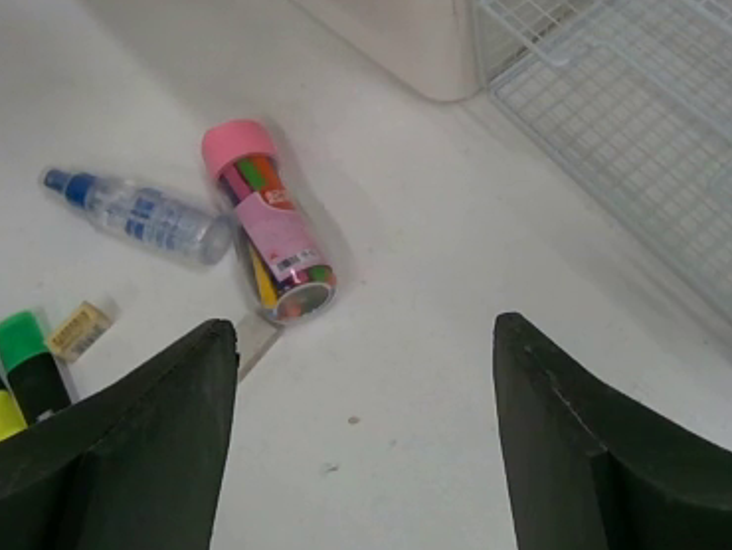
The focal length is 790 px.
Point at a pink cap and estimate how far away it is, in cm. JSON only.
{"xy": [232, 141], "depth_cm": 45.7}
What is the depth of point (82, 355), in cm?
45.5
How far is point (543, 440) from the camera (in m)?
0.100
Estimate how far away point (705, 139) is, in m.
0.452
